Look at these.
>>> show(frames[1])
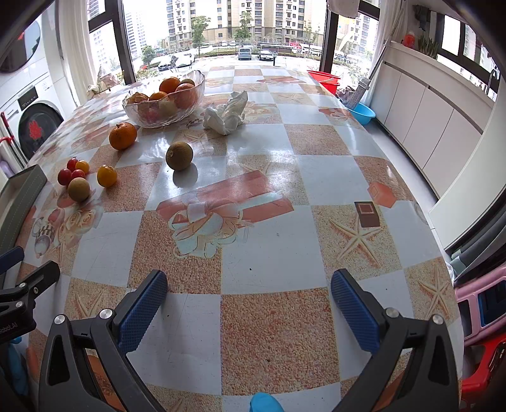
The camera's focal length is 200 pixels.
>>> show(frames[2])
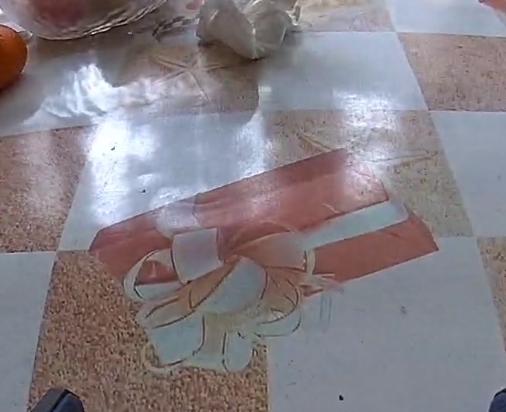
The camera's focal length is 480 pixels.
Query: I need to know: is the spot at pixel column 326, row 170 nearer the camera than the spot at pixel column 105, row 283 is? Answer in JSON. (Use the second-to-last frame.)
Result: {"result": false}
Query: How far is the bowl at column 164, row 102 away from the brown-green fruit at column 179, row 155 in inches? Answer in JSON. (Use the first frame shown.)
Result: {"result_in": 3.7}
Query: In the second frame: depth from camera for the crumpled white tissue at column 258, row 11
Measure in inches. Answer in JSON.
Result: {"result_in": 7.8}
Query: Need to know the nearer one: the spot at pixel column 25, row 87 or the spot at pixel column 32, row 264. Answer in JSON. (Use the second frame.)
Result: {"result": "spot at pixel column 32, row 264"}
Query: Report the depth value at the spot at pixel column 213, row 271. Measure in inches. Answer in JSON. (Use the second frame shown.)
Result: {"result_in": 5.3}
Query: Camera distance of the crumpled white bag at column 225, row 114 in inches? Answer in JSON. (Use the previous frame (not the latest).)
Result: {"result_in": 7.6}
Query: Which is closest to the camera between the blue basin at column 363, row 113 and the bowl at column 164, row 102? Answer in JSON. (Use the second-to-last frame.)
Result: {"result": "bowl"}
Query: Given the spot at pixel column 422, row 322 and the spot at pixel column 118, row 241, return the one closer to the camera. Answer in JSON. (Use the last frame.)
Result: {"result": "spot at pixel column 422, row 322"}
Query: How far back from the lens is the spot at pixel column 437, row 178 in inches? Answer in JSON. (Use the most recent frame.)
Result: {"result_in": 6.1}
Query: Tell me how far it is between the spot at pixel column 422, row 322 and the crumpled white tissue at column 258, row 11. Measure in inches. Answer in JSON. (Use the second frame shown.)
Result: {"result_in": 5.8}
